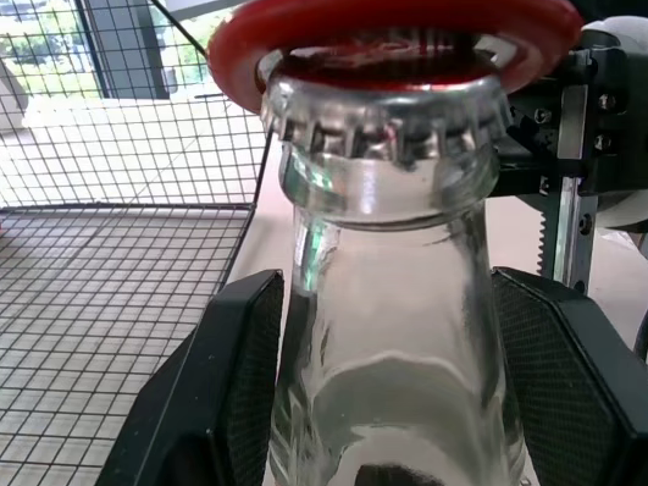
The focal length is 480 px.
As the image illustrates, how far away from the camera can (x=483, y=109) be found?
0.065 m

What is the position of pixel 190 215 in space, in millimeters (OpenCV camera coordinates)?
(-103, -21, 379)

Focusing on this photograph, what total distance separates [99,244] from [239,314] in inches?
12.36

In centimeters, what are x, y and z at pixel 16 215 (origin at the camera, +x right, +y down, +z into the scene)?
(-25.0, -2.2, 39.9)

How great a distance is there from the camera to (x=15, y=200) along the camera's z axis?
1.355ft

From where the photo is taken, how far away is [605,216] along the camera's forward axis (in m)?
0.155

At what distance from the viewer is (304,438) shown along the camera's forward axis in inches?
3.25

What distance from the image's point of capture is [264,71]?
0.068 metres

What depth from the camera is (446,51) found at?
0.209 feet

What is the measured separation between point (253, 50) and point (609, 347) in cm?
6.2

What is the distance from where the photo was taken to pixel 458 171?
0.069 meters

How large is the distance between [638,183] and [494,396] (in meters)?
0.089

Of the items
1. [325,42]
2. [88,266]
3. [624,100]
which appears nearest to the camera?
[325,42]

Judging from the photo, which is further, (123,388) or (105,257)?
(105,257)

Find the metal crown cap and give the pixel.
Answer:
(383, 122)

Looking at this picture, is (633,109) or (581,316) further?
(633,109)

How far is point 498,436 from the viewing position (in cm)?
7.9

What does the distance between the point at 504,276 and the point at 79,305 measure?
10.84 inches
